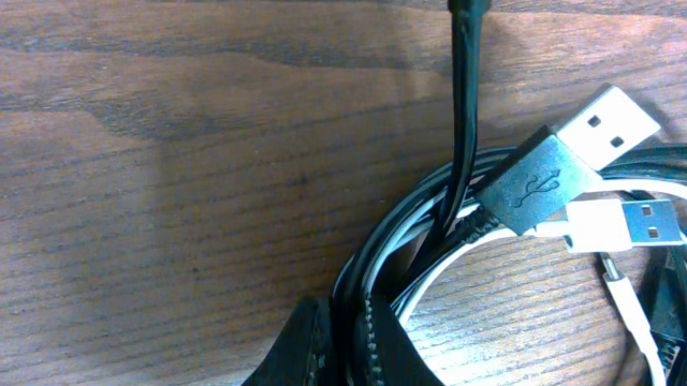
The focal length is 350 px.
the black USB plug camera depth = 0.080 metres.
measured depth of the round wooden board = No round wooden board in view.
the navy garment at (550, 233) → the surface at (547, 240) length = Not in view.
